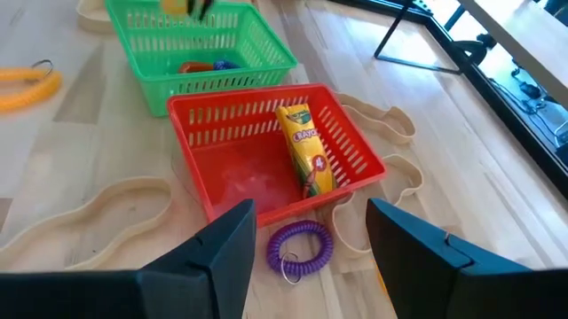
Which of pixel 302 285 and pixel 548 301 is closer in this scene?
pixel 548 301

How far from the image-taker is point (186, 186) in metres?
0.236

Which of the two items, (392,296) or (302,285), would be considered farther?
(302,285)

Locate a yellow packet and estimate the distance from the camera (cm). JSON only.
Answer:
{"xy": [306, 153], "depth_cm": 25.5}

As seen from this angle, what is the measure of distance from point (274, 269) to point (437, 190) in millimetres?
223

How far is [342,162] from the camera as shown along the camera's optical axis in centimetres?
27.4

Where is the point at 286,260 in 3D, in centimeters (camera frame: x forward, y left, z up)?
(21.8, 0.3, -7.8)

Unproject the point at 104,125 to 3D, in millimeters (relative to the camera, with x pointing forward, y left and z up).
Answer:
(244, 159, 29)

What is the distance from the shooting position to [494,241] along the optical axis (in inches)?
12.34

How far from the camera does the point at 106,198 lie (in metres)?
0.207

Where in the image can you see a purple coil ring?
(301, 245)

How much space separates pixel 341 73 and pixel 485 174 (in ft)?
0.786

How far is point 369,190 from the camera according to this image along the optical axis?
0.979 feet

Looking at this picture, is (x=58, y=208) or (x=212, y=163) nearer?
(x=58, y=208)

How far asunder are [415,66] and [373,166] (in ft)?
1.143

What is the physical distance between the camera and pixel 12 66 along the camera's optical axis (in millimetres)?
249

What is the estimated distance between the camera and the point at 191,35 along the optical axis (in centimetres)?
31.9

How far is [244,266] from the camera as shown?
0.278ft

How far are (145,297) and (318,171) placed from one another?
22.3cm
